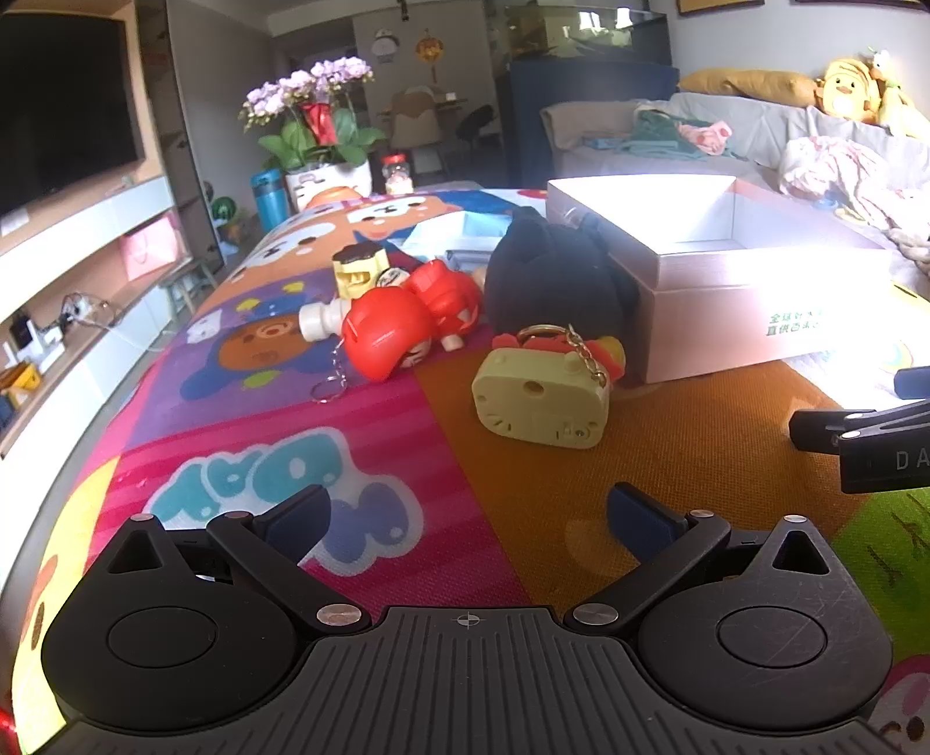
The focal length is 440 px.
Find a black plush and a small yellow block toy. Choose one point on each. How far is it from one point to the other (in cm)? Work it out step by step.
Black plush: at (551, 273), depth: about 18.2 cm
Small yellow block toy: at (358, 271), depth: about 30.8 cm
Gap in the image plane: about 12.1 cm
Depth gap = 30.8 - 18.2 = 12.6 cm
Distance = sqrt(gap in the image plane^2 + depth gap^2) = sqrt(12.1^2 + 12.6^2) = 17.5 cm
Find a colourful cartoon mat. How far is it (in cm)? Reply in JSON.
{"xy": [325, 418], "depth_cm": 22.0}
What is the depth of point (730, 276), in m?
0.174
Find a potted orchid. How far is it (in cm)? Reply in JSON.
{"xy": [317, 117], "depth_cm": 102.0}
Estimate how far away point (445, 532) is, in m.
0.155
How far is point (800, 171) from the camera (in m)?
0.770
